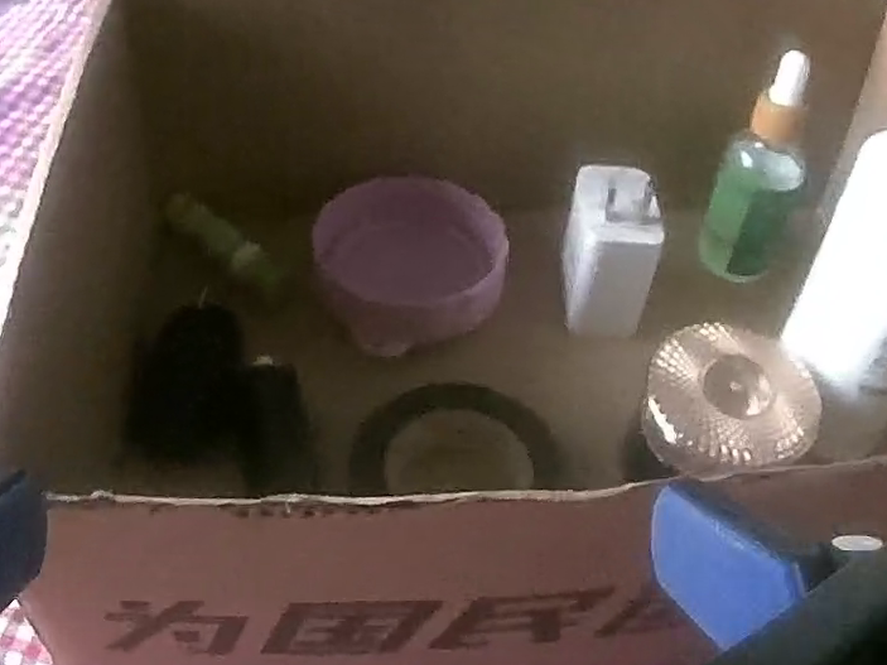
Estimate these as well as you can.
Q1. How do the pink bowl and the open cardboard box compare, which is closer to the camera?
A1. open cardboard box

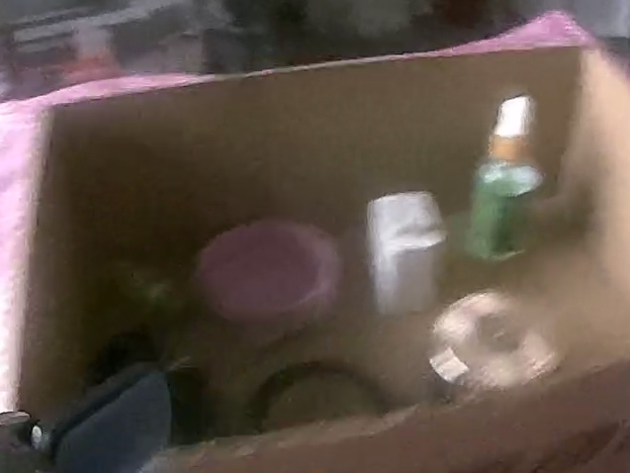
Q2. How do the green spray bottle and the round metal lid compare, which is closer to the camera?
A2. round metal lid

